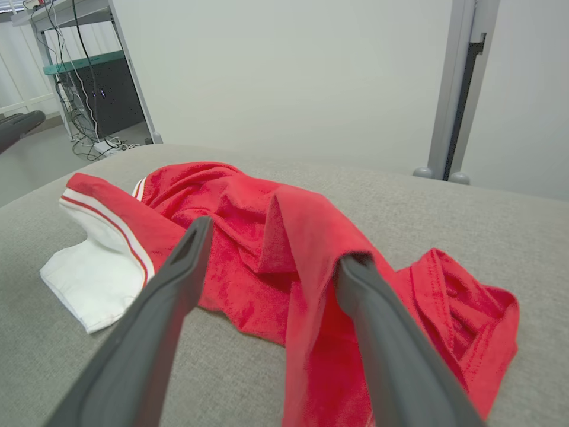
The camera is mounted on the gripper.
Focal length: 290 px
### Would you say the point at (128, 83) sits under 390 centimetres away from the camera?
Yes

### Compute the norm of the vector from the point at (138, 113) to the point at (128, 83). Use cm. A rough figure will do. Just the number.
21

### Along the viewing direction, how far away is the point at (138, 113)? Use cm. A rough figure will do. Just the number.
209

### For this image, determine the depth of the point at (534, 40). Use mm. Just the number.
457

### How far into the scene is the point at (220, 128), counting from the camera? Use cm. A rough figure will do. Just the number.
93

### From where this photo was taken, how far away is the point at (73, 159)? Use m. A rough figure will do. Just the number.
2.15

